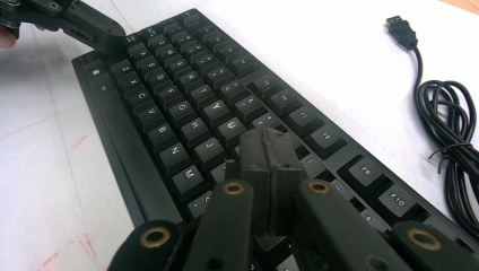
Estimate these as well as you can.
With columns numbered from the right edge, is the column shift that would bring the plug to the centre negative or positive?
Positive

From the viewpoint of someone looking back toward the camera, is the plug on their right or left?
Left

